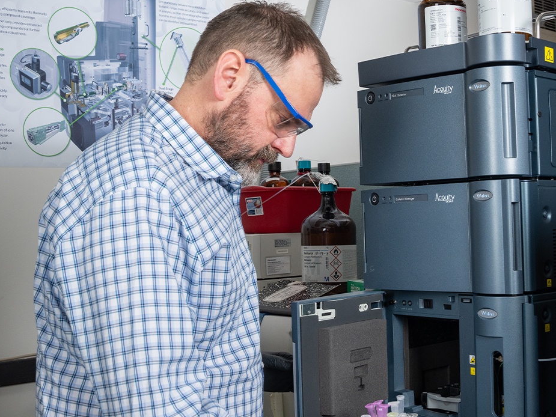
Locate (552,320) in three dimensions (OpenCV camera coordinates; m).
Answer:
(0.46, 0.19, 1.19)

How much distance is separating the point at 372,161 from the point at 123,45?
1410 mm

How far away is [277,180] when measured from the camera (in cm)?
214

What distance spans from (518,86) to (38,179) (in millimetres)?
1640

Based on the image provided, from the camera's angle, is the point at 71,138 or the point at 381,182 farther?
the point at 71,138

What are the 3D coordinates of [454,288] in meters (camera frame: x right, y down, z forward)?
(0.29, 0.13, 1.20)

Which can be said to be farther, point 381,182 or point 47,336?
point 381,182

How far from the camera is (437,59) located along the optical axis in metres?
1.21

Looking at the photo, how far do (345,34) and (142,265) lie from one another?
2454mm

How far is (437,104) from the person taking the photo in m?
1.22

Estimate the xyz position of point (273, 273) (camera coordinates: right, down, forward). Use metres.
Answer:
(-0.01, 0.18, 1.97)

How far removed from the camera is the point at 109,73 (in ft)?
8.01

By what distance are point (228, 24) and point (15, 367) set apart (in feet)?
5.09

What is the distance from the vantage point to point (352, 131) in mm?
3111

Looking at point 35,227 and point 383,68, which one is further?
point 35,227

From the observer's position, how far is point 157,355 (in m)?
0.81

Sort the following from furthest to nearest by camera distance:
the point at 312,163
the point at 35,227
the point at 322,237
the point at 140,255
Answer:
the point at 312,163 → the point at 35,227 → the point at 322,237 → the point at 140,255

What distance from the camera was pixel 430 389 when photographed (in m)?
1.37

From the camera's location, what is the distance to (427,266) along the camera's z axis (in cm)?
124

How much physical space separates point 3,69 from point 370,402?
1.60m

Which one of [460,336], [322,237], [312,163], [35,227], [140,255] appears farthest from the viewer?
[312,163]

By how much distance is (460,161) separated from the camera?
46.5 inches

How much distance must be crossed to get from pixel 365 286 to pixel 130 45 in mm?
1477
